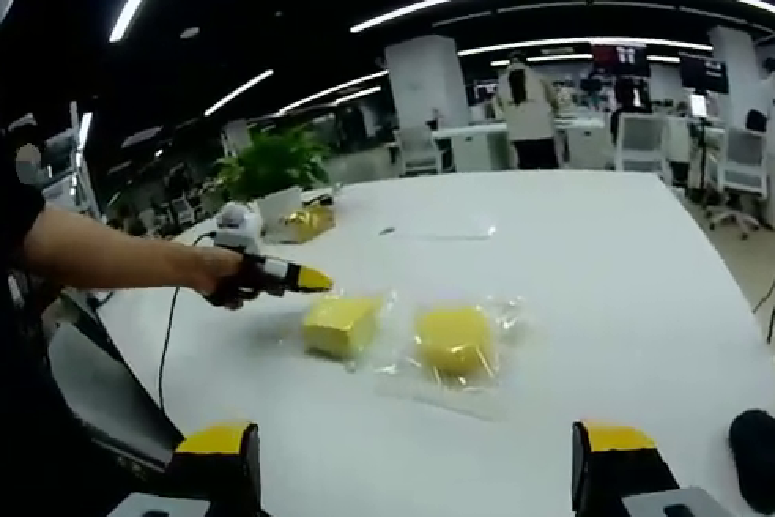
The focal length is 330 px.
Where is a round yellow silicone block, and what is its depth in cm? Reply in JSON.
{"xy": [454, 334], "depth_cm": 33.1}
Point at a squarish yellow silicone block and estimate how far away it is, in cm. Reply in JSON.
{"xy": [339, 325], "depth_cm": 38.5}
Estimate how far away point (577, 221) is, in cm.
61.6
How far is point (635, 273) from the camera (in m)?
0.413
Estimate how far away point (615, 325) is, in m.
0.334
